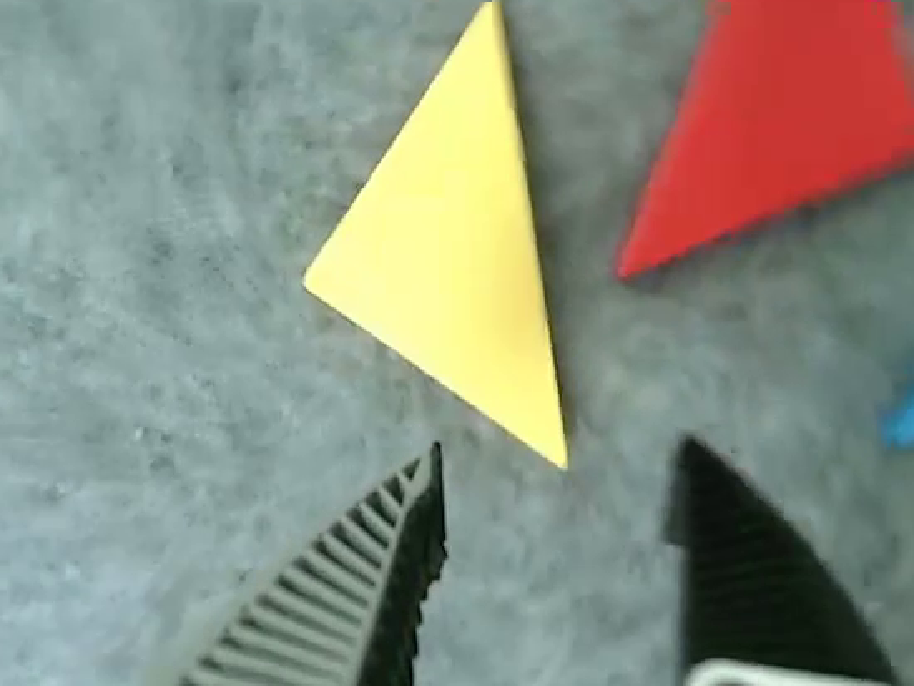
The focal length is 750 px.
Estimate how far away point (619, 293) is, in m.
0.151
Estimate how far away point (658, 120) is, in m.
0.143
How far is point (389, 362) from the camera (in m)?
0.155
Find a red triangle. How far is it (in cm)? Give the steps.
Location: (785, 115)
Opposite edges: (708, 18), (785, 207)
Size in pixels = √((785 − 708)² + (207 − 18)²) = 204 px
Physical size ≈ 3.7 cm
Depth = focal length × physical size / size in pixels = 750 × 3.7 / 204 = 13.6 cm
